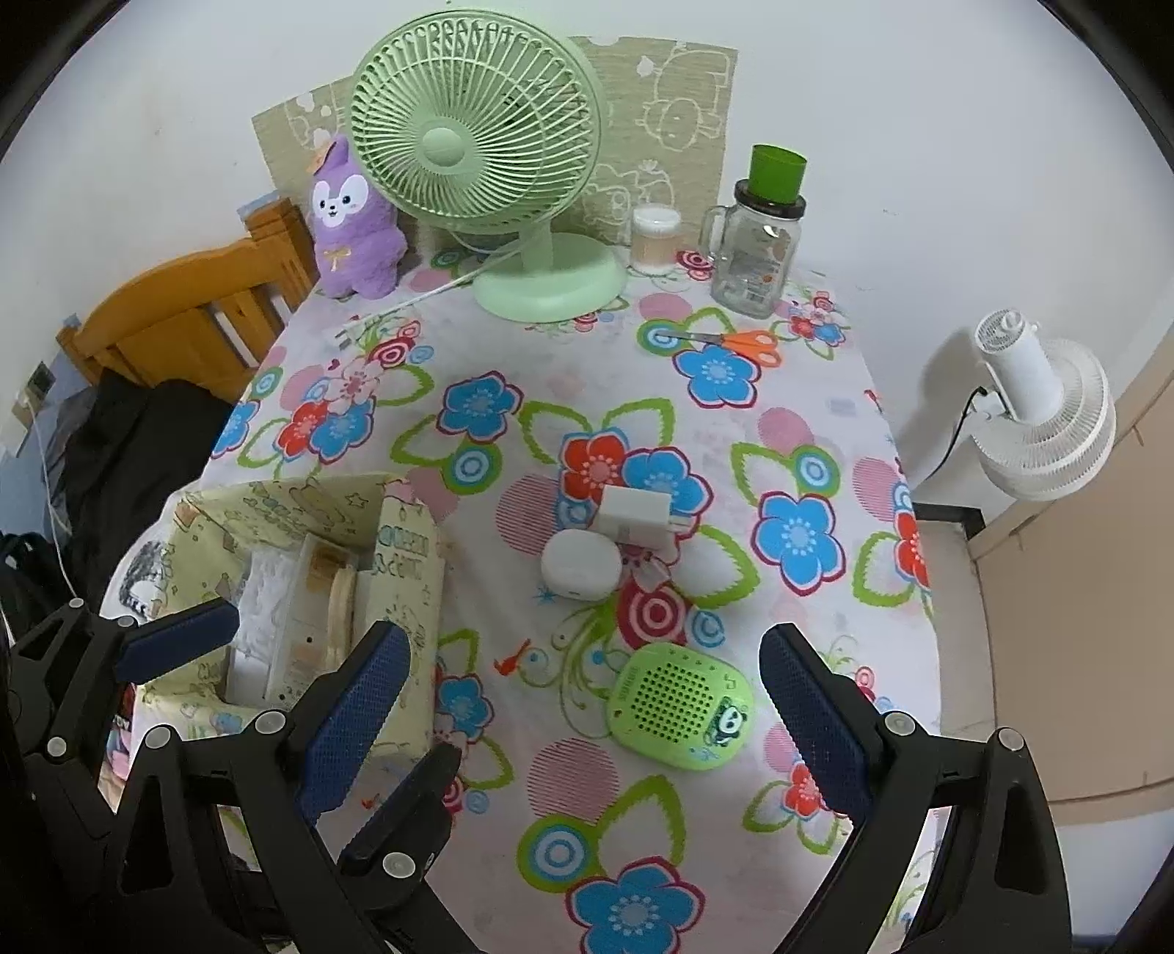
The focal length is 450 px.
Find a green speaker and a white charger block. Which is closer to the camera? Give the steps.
Green speaker: pixel (679, 705), depth ≈ 25.6 cm
White charger block: pixel (635, 514), depth ≈ 28.9 cm
Compare the depths: 25.6 < 28.9
Answer: green speaker
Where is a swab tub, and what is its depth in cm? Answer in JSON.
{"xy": [654, 239], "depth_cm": 43.6}
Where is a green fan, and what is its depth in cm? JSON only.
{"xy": [478, 155], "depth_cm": 24.6}
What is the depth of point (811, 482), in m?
0.339
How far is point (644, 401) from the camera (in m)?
0.382
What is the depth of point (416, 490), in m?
0.344
